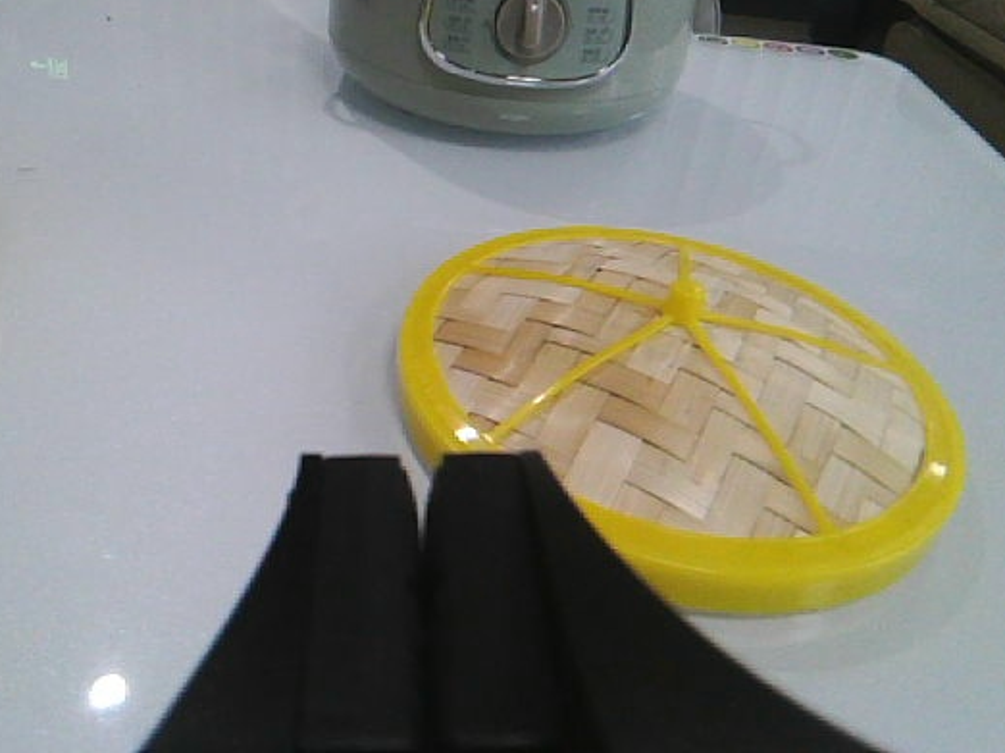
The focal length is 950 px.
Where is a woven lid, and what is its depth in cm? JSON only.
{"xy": [757, 445], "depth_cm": 33.1}
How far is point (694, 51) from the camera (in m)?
0.80
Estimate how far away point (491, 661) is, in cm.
8.1
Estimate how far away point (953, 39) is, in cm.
137.6
